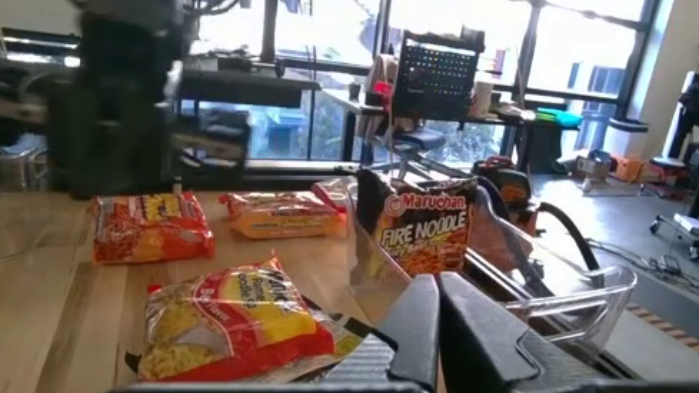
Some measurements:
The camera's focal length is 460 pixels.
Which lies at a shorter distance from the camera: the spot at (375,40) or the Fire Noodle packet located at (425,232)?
the Fire Noodle packet located at (425,232)

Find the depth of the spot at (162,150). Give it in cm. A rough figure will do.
approximately 34 cm

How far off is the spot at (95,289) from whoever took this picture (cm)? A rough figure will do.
approximately 45 cm

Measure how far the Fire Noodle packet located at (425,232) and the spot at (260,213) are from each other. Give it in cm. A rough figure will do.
approximately 21 cm

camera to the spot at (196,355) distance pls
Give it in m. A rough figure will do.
approximately 0.29 m

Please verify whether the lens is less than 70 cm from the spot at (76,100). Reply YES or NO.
YES

